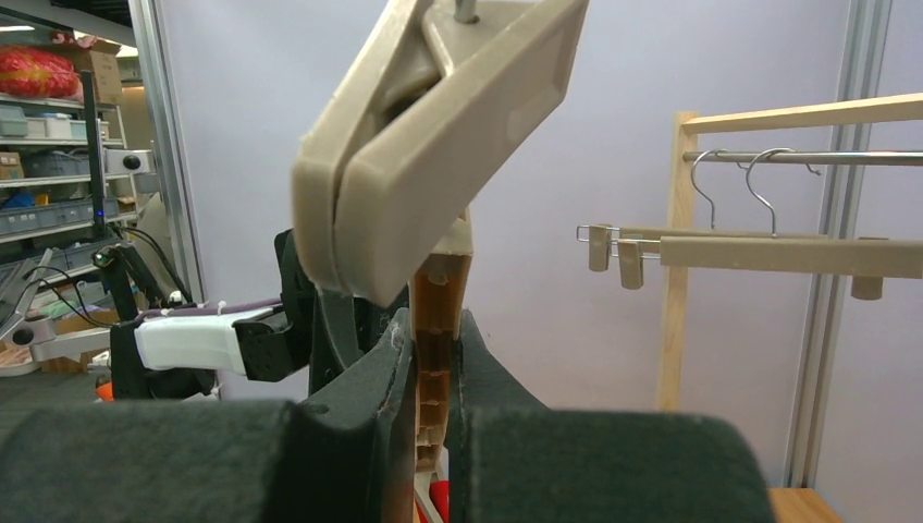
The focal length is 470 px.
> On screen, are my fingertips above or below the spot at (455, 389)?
above
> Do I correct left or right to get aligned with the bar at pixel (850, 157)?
right
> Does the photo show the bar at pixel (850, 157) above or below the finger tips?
above
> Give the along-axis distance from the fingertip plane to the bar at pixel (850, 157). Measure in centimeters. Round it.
19cm
